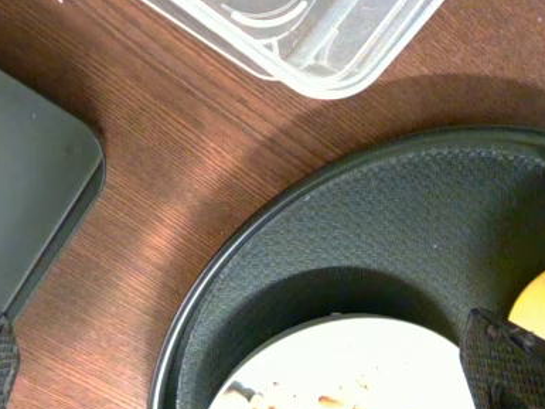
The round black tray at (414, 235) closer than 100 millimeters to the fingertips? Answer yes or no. No.
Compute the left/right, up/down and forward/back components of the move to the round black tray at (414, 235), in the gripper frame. 102 millimeters to the right, then 81 millimeters down, then 158 millimeters forward.
